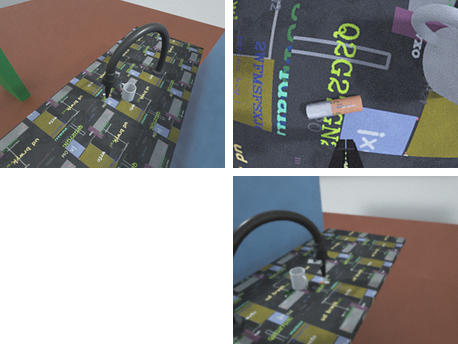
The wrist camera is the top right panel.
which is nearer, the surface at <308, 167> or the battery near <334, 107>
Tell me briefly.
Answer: Looks like the battery near <334, 107>.
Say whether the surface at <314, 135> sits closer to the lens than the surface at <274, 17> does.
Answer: nope
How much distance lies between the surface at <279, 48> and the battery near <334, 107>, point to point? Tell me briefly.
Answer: Straight line: 7.6 centimeters.
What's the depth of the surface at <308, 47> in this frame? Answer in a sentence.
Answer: The surface at <308, 47> sits about 13.4 centimeters away.
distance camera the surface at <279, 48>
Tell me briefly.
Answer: Roughly 13.5 centimeters from the viewpoint.
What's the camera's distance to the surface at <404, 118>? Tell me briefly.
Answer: Approximately 14.6 centimeters.
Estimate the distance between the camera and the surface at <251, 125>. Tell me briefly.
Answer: 15.3 centimeters from the camera.
